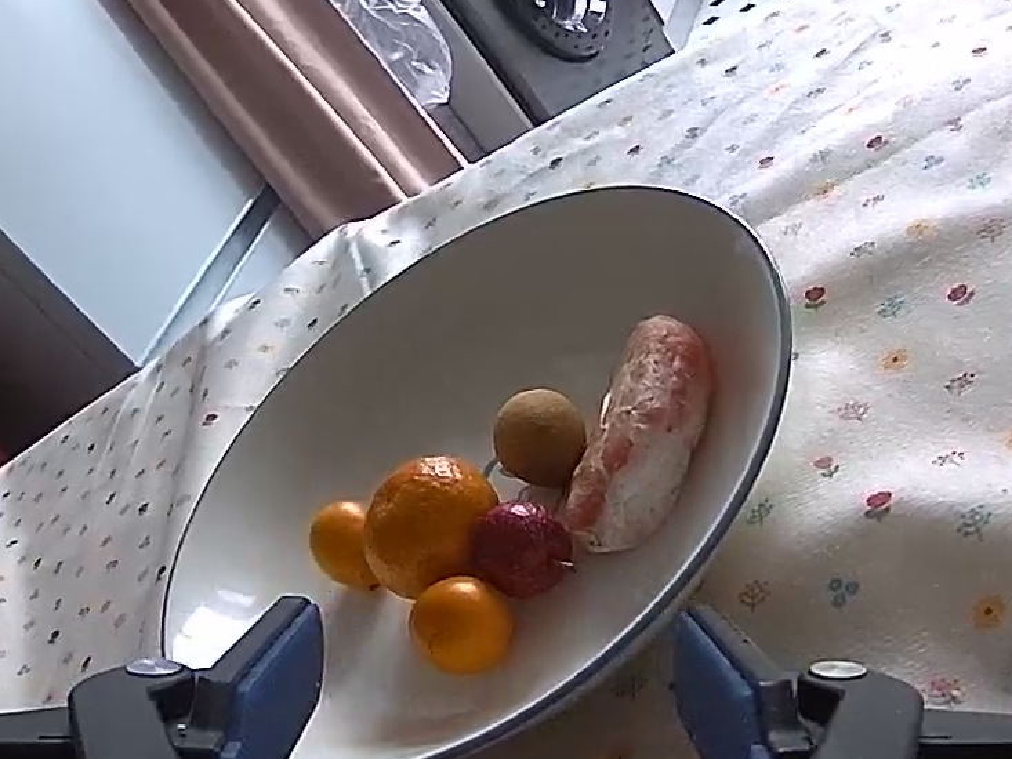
Give three numbers, x, y, z, in cm: the position of the pink peeled segment relative to the camera, with axes x right, y down, z forward. (3.5, 2.0, 25.1)
